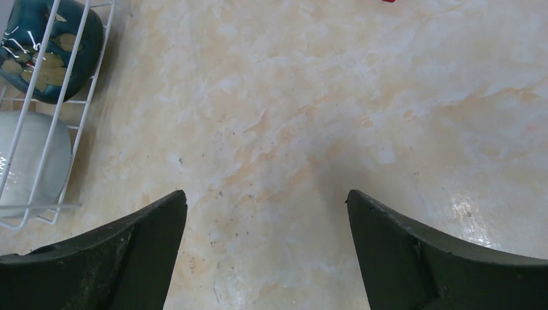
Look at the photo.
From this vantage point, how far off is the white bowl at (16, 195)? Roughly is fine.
approx. 10 in
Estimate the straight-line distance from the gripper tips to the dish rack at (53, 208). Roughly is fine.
approx. 10 in
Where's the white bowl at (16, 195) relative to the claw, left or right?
left
